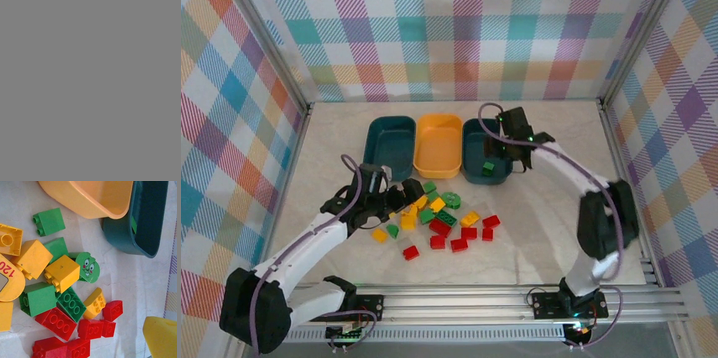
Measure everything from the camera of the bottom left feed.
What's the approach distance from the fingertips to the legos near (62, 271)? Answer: 11 centimeters
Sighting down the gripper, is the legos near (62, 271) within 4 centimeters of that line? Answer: Yes
